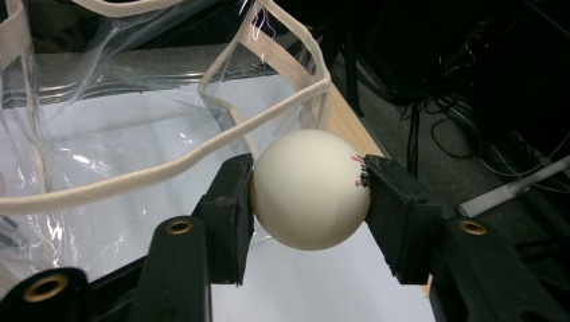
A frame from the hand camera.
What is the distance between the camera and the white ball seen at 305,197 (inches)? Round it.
I'd estimate 3 in.
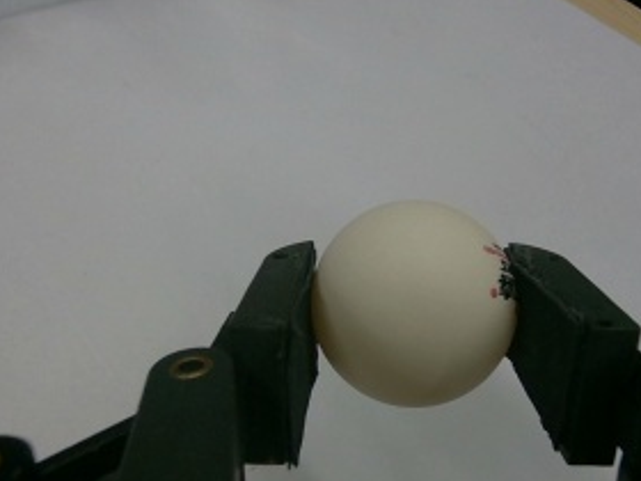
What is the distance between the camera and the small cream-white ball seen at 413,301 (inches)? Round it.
I'd estimate 3 in.
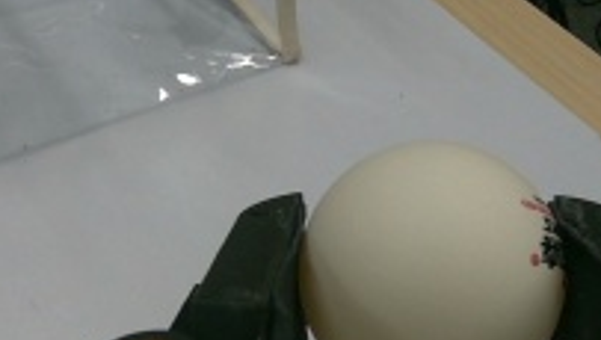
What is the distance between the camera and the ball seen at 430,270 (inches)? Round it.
I'd estimate 3 in.
